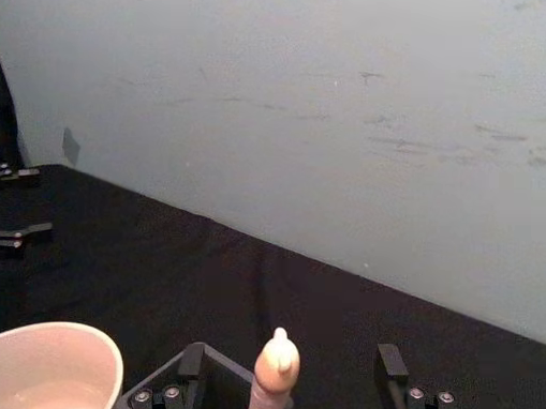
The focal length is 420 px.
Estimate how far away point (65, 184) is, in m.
0.763
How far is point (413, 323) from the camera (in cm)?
40.8
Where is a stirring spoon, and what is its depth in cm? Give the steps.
Pixel: (271, 394)
Edge pixels: (251, 386), (291, 393)
Size in the image = √((291 - 251)² + (393 - 386)²) = 41 px
Real size ≈ 1.6 cm
Depth = focal length · real size / size in the image = 420 · 1.6 / 41 = 16.4 cm
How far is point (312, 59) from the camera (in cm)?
42.4
